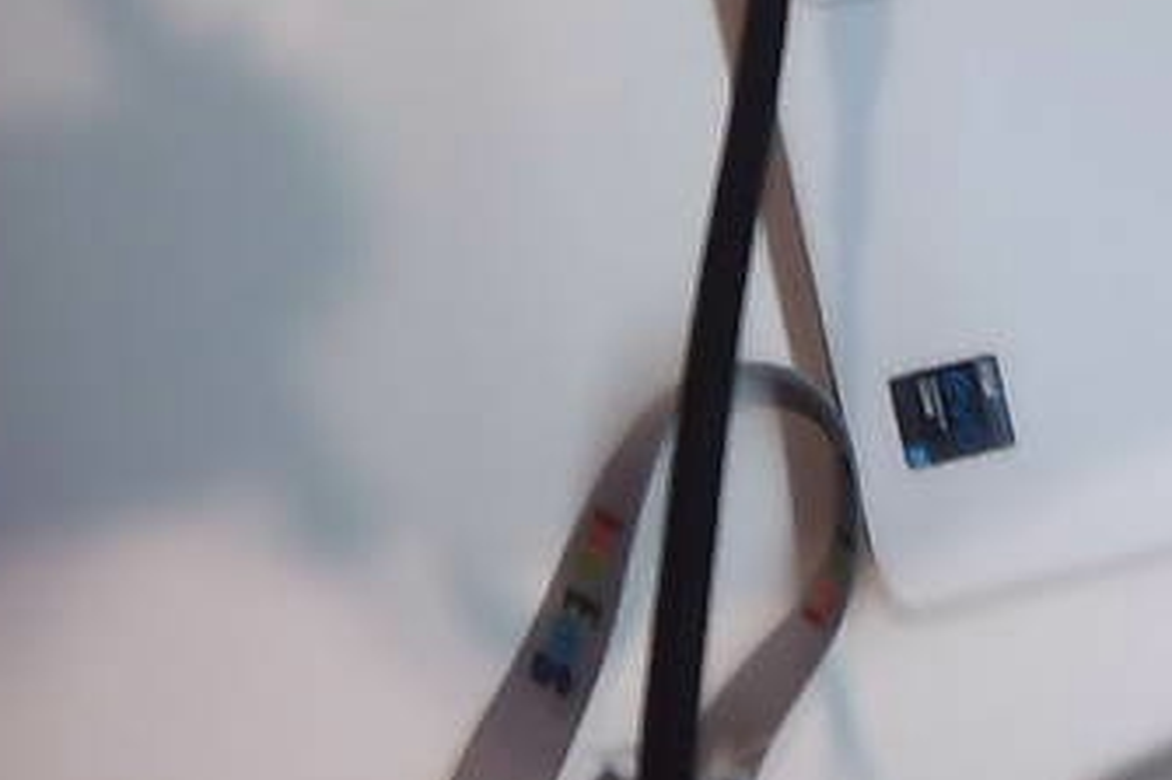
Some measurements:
What does the small dark-blue square sticker measure across? In m, please. Answer in a sentence.
The span of the small dark-blue square sticker from edge to edge is 0.018m.
